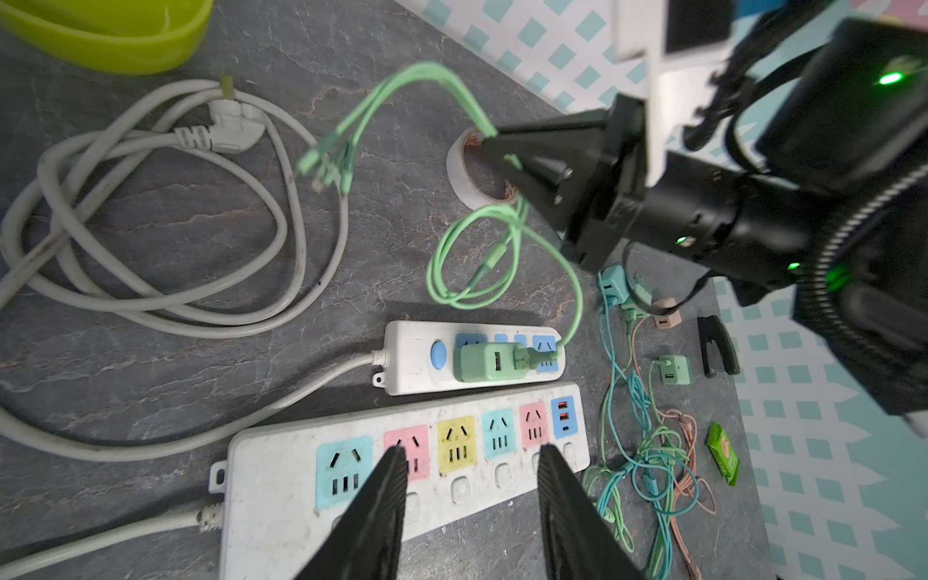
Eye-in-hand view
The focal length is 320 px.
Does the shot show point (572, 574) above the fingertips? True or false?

False.

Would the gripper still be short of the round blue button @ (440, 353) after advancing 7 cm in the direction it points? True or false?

True.

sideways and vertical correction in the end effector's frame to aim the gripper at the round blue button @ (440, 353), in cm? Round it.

You'd move 2 cm to the left and 7 cm down.

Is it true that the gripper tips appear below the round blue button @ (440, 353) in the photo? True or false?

True.

